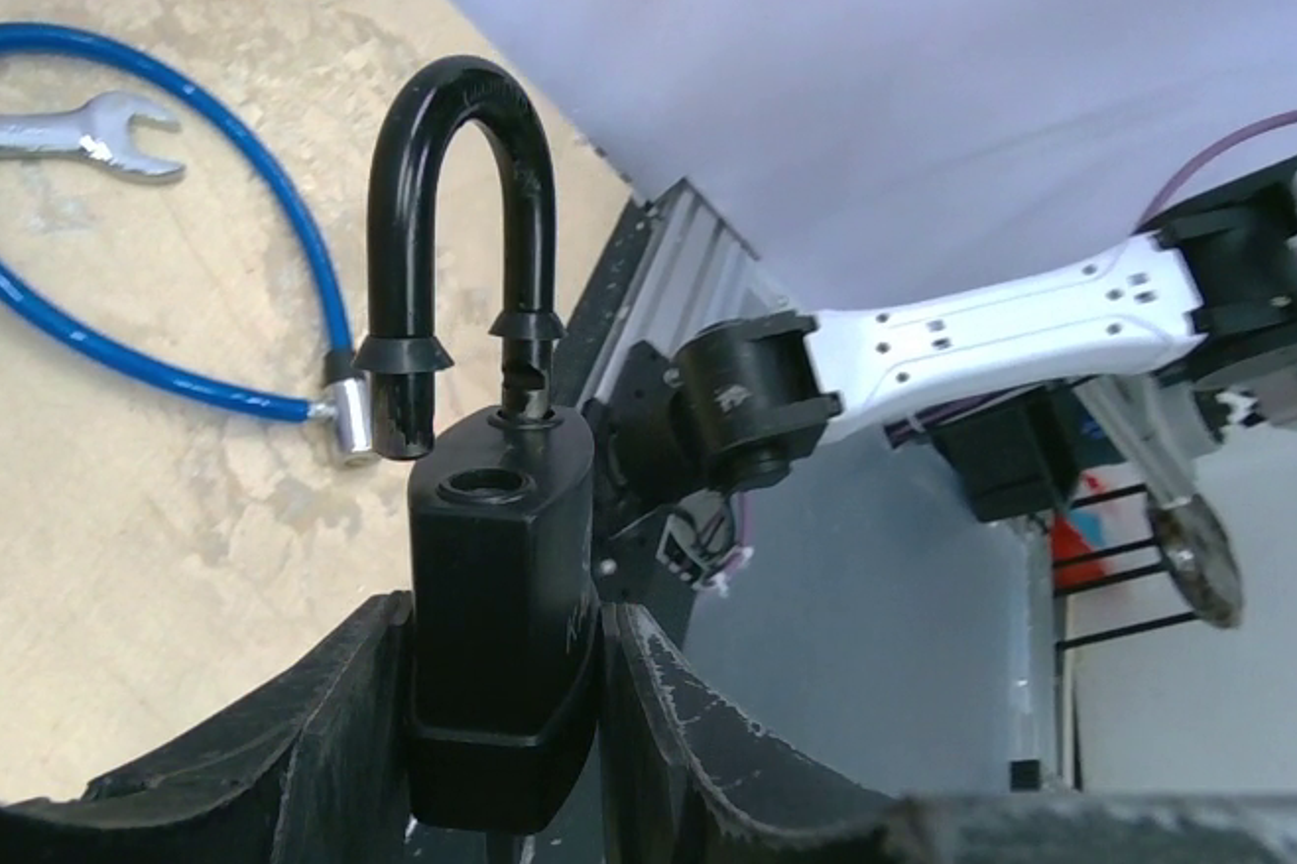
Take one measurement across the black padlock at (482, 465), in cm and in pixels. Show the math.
Real size ~ 10.7 cm
Endpoints: (433, 64), (528, 833)
Size in pixels = sqrt((528 - 433)**2 + (833 - 64)**2) = 775 px
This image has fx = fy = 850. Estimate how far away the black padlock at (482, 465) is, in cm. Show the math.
Depth = focal length * real size / size in pixels = 850 * 10.7 / 775 = 11.7 cm
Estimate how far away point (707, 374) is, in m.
0.45
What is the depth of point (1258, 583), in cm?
237.1
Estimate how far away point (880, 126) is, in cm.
63.1
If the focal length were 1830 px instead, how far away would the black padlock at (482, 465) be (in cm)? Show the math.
Depth = focal length * real size / size in pixels = 1830 * 10.7 / 775 = 25.3 cm
